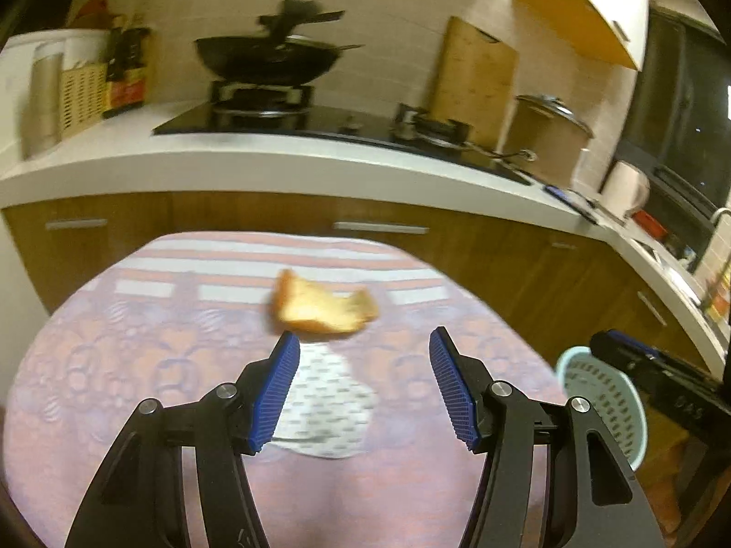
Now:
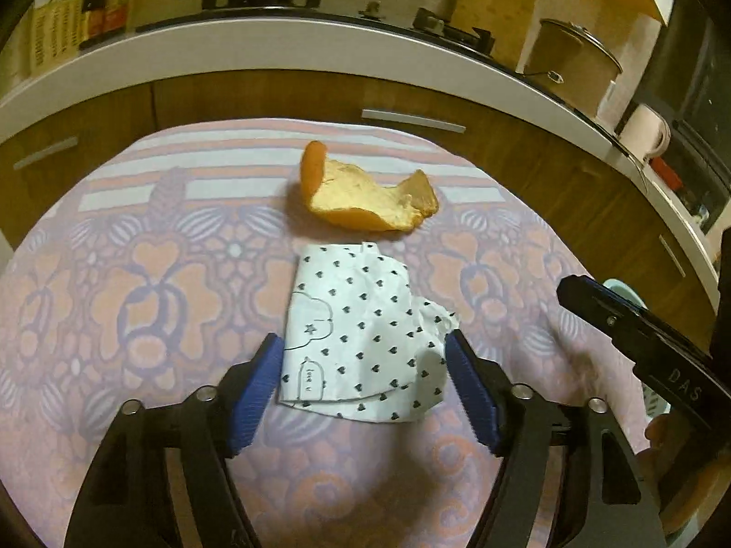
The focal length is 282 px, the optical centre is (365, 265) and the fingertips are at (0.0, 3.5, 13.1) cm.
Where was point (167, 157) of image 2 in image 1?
[183, 261]
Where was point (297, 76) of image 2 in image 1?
[283, 197]
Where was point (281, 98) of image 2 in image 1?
[271, 213]
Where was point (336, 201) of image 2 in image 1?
[300, 313]
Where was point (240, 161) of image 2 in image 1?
[238, 272]
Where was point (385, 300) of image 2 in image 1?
[329, 381]
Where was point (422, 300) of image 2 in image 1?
[356, 382]
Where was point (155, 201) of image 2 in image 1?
[176, 298]
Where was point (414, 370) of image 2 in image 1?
[344, 427]
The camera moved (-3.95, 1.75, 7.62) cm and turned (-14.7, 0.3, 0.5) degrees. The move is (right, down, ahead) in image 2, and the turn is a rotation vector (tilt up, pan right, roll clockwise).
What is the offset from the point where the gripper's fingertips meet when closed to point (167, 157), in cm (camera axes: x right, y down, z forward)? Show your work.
Match in image 1: (183, 261)
Lens distortion: too large to triangulate
Depth ≈ 17.1 cm
Right of the camera ≈ -15.8 cm
Down from the camera ≈ -8.6 cm
From the fingertips = (right, down, depth) - fingertips = (-15.8, -8.6, 17.1) - (0.0, 3.5, 13.1) = (-15.8, -12.1, 4.0) cm
Would the fingertips close on that exact spot? no
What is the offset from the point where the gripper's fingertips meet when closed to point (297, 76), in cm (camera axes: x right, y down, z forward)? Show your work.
Match in image 1: (283, 197)
Lens distortion: too large to triangulate
Depth ≈ 22.6 cm
Right of the camera ≈ -6.8 cm
Down from the camera ≈ -18.6 cm
From the fingertips = (right, down, depth) - fingertips = (-6.8, -18.6, 22.6) - (0.0, 3.5, 13.1) = (-6.8, -22.1, 9.5) cm
Would the fingertips close on that exact spot? no
